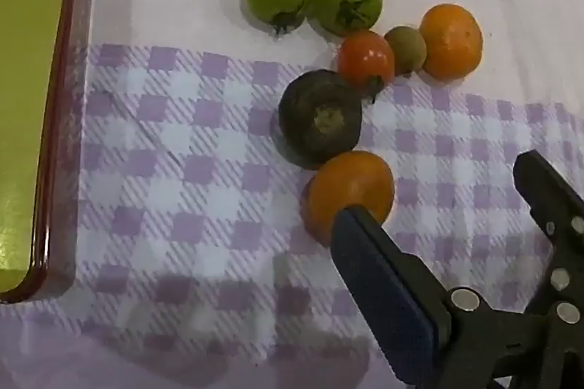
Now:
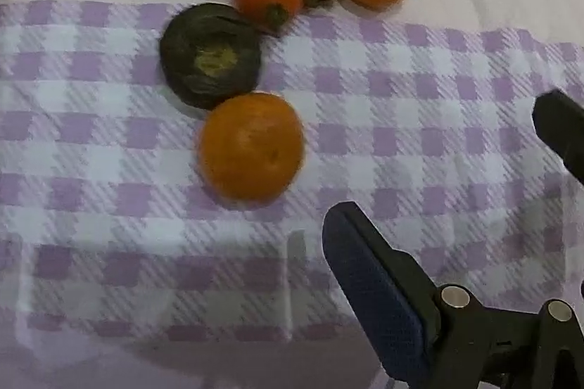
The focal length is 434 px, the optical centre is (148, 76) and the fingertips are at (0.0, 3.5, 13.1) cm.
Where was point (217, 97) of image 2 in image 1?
[329, 153]
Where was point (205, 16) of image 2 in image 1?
[324, 83]
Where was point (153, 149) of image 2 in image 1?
[265, 192]
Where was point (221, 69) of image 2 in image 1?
[332, 128]
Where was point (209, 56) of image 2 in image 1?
[324, 117]
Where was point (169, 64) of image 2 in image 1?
[289, 121]
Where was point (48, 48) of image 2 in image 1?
[173, 94]
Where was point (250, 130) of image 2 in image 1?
[359, 183]
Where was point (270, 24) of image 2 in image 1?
[369, 92]
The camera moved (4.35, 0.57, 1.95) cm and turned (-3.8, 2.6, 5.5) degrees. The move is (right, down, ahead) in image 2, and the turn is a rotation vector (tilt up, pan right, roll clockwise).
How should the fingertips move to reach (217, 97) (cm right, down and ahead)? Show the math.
Same point in image 1: (329, 153)
Lens distortion: too large to triangulate
Depth by eye ≈ 15.0 cm
Right of the camera = (x - centre x) × depth / focal length = (217 - 148) × 15.0 / 434 = 2.4 cm
Down from the camera = (y - centre y) × depth / focal length = (97 - 76) × 15.0 / 434 = 0.7 cm
Offset = (right, down, depth) - fingertips = (2.4, 0.7, 15.0) - (0.0, 3.5, 13.1) = (2.4, -2.8, 1.9) cm
Between the fingers? no
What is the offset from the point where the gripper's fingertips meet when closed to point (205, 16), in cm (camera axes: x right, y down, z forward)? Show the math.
Same point in image 1: (324, 83)
Lens distortion: too large to triangulate
Depth by eye ≈ 15.0 cm
Right of the camera = (x - centre x) × depth / focal length = (205 - 148) × 15.0 / 434 = 2.0 cm
Down from the camera = (y - centre y) × depth / focal length = (16 - 76) × 15.0 / 434 = -2.1 cm
Offset = (right, down, depth) - fingertips = (2.0, -2.1, 15.0) - (0.0, 3.5, 13.1) = (2.0, -5.6, 1.9) cm
Between the fingers? no
